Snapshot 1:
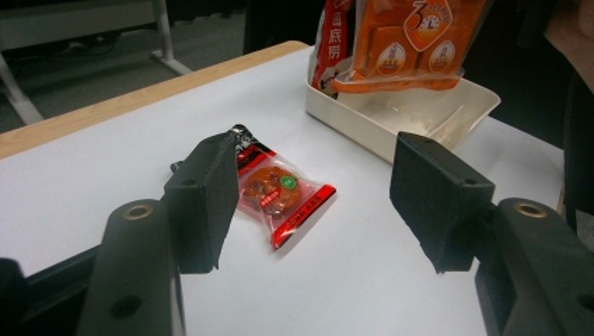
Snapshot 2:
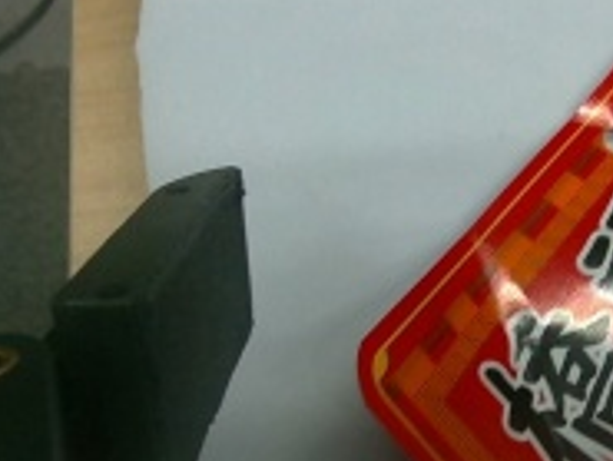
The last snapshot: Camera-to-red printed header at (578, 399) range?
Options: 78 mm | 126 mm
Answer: 126 mm
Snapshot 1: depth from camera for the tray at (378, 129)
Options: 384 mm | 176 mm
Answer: 384 mm
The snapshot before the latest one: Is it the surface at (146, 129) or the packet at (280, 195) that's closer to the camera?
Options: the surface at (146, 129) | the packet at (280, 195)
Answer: the packet at (280, 195)
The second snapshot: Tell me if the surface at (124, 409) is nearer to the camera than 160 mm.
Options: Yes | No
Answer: Yes
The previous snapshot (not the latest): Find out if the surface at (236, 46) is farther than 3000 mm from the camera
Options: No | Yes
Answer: No
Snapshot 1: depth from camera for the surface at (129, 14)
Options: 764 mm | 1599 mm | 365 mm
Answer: 1599 mm
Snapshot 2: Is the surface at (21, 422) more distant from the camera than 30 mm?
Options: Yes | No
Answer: Yes
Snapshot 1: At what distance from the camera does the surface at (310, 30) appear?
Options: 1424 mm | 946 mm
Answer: 1424 mm
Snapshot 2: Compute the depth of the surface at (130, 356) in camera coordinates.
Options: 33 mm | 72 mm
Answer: 72 mm
